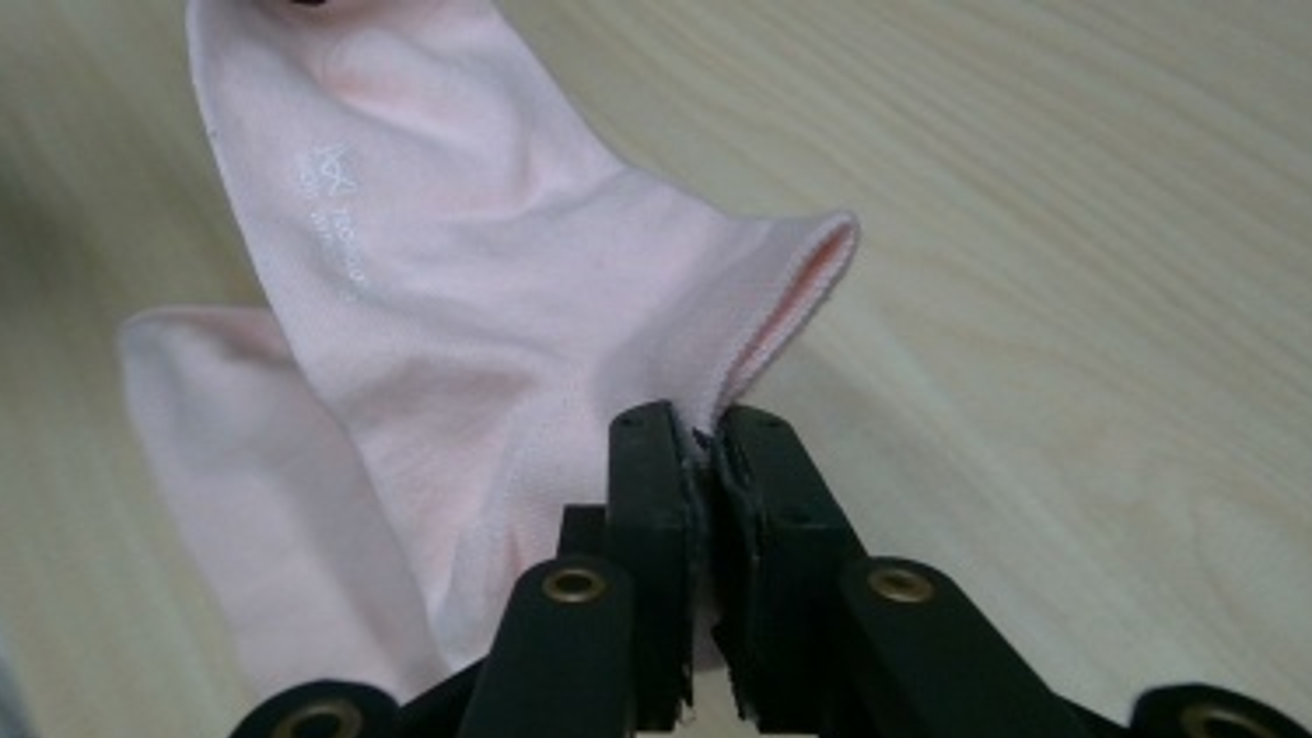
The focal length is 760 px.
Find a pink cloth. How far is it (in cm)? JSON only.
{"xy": [512, 292], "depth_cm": 12.9}
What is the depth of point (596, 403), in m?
0.11
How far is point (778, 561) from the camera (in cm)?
7.4
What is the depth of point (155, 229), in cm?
25.2
